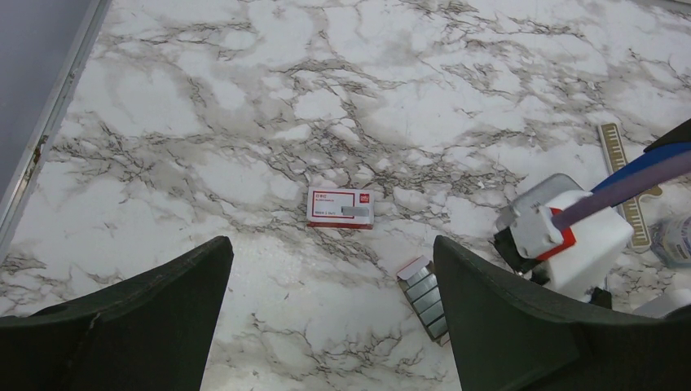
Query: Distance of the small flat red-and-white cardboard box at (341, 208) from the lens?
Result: Its depth is about 35.7 cm.
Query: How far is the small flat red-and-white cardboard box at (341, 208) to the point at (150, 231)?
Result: About 19.4 cm, straight-line.
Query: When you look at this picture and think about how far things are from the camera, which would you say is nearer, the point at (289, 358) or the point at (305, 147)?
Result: The point at (289, 358) is closer to the camera.
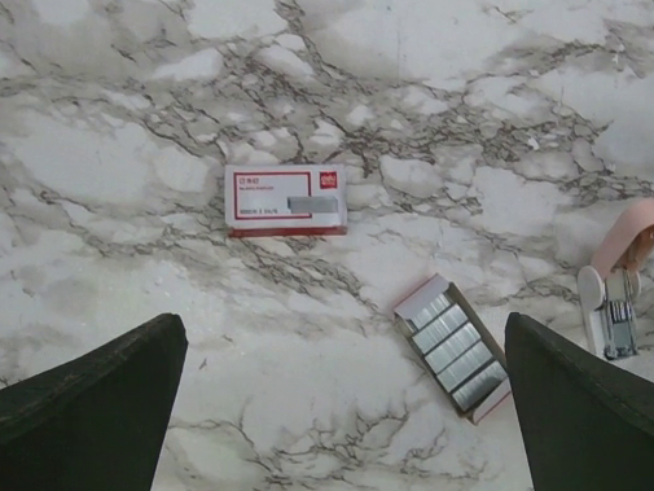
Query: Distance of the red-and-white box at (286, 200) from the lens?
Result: Its depth is about 31.8 cm.
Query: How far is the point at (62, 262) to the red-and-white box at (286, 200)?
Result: About 12.9 cm, straight-line.
